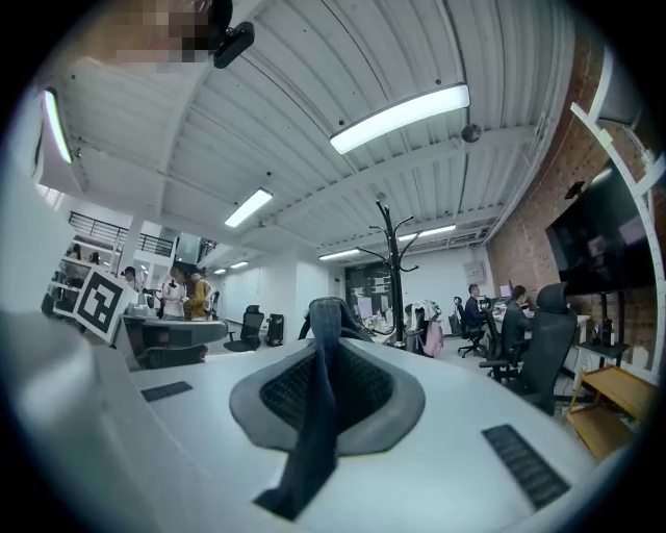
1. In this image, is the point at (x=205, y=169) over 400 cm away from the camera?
nope
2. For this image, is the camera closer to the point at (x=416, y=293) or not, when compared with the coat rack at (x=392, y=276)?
nope
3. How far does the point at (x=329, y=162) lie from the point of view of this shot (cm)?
The camera is 187.6 cm from the point at (x=329, y=162).
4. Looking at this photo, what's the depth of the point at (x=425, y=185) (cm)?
The depth is 220.6 cm.
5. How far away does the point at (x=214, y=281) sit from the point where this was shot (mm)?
About 5709 mm from the camera.
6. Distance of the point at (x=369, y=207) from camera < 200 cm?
nope
